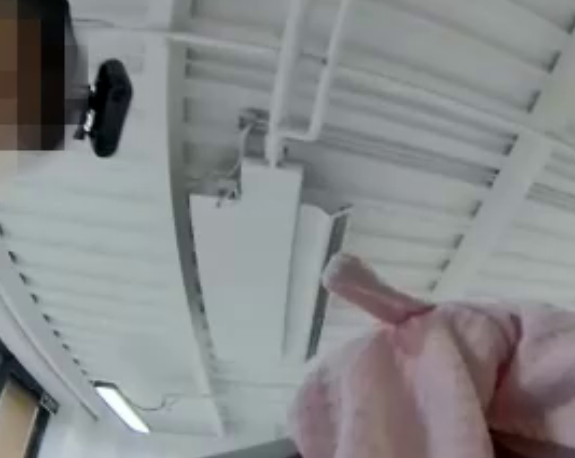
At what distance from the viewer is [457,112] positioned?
1.451 meters

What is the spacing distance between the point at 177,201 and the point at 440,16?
1.578m

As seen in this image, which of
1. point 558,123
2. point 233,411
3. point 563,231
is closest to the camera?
point 558,123

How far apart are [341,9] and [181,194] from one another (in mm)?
1263

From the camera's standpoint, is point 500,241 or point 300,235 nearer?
point 300,235

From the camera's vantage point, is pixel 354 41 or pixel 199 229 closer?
pixel 354 41

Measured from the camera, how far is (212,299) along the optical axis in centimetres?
199.8

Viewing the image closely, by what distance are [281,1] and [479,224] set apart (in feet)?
5.286

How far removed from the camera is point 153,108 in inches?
57.89

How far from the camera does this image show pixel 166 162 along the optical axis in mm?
1623

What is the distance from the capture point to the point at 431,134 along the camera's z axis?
1543 mm

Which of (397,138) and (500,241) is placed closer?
(397,138)

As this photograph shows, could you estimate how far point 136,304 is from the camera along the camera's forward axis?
2465 mm

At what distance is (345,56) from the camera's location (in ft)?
4.579

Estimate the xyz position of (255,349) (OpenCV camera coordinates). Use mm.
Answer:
(-259, 845, 2321)

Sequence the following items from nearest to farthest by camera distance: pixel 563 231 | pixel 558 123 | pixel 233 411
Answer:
1. pixel 558 123
2. pixel 563 231
3. pixel 233 411

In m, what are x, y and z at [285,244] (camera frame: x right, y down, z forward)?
(-0.013, 0.075, 1.679)

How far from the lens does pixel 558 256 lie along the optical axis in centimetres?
192.5

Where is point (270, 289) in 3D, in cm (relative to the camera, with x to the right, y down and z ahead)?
(-10.5, 34.0, 189.8)

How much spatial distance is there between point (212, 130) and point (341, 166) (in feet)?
2.240

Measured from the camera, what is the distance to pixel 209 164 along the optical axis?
182.3 cm

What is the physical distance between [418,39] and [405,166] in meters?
0.660

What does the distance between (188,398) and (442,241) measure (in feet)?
9.919
